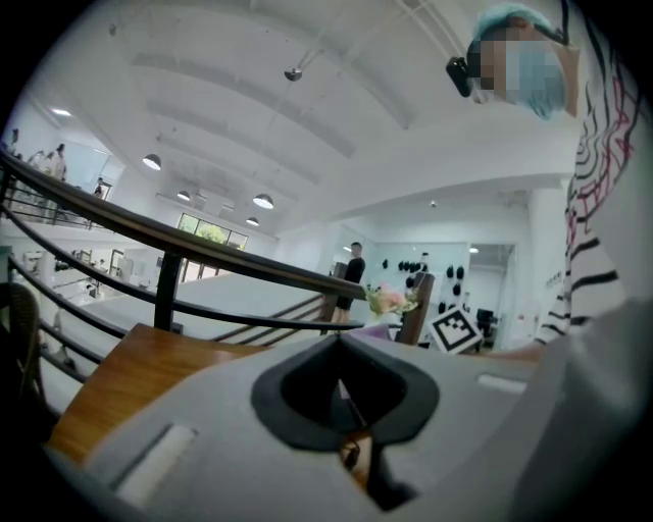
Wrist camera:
Input: Pick the farther one: point (x=368, y=207) or point (x=264, y=211).
Output: point (x=264, y=211)
Input: Work out how far point (x=425, y=213) is from the camera's viewpoint. (Unit: centimeters)
Output: 366
Input: Which is at less depth: point (x=375, y=144) or point (x=302, y=144)?
Output: point (x=375, y=144)
Input: Point (x=422, y=251) and point (x=302, y=144): distance, in centimeters?
Output: 414
Input: Compute the depth of point (x=422, y=251) in camera coordinates. (Unit: centimeters)
Output: 378
Input: From this vantage point, how far off is point (x=440, y=218), in centimeters?
Output: 355
Input: Tell me the distance between point (x=425, y=213) and point (x=368, y=207). (Unit: centimeters)
Output: 234
